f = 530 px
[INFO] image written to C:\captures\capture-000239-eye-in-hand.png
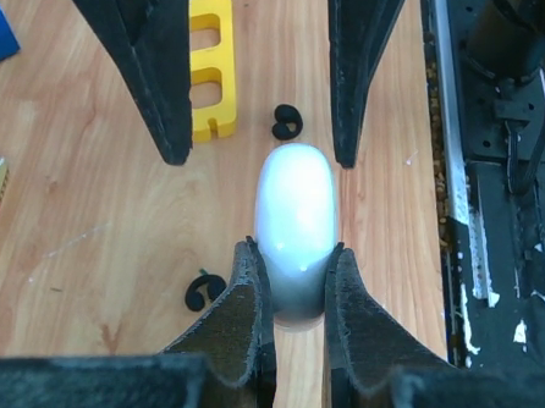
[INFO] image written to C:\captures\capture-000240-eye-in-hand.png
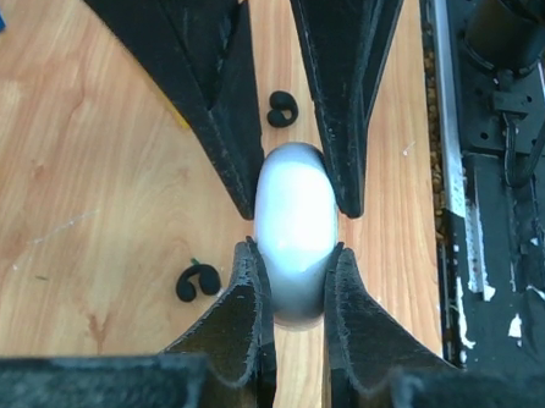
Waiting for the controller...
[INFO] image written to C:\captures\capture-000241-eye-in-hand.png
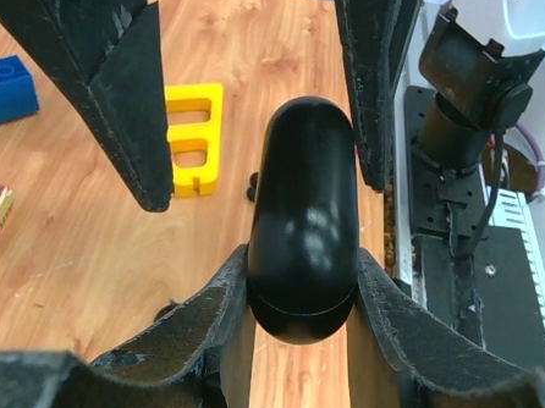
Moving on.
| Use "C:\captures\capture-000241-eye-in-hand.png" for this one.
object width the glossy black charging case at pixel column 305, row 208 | 2.3 centimetres. |
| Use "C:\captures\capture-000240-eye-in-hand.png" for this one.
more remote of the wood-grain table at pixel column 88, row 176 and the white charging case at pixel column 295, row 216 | The wood-grain table. |
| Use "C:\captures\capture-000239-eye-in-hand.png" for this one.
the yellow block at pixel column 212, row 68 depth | 39.0 centimetres. |
